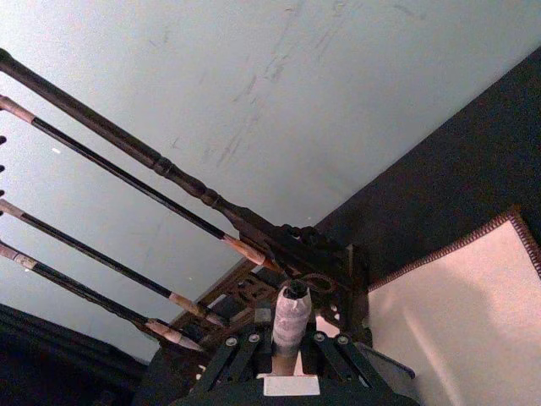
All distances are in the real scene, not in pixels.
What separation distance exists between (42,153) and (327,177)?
417mm

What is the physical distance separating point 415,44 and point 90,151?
0.289 metres

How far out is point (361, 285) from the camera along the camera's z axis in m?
0.294

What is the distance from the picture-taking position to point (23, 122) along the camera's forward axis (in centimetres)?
45.4

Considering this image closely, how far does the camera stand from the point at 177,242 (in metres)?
0.574

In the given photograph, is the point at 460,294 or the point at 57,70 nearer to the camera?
the point at 460,294

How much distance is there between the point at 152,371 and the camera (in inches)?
32.55

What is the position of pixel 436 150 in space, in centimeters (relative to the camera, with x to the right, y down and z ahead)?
(16.3, -5.1, 32.2)

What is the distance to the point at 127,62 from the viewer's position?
0.367 metres

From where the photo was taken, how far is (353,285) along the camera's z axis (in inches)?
11.33

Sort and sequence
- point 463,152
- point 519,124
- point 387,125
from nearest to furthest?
point 519,124, point 463,152, point 387,125

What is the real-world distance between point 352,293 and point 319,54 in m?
0.227

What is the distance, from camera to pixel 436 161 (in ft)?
1.031

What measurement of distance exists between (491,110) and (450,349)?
0.207 meters

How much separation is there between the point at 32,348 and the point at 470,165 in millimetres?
1094

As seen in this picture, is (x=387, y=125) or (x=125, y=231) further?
(x=125, y=231)

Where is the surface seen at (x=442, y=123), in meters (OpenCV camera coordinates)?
(0.180, -0.083, 0.341)

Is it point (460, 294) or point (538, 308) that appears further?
point (460, 294)

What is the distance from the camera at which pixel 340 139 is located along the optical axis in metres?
0.381

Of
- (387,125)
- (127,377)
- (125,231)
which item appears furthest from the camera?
(127,377)

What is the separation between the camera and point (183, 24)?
32.9cm

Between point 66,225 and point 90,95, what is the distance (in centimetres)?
30.4

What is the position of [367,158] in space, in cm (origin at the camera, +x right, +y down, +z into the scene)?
(11.6, -5.2, 38.9)
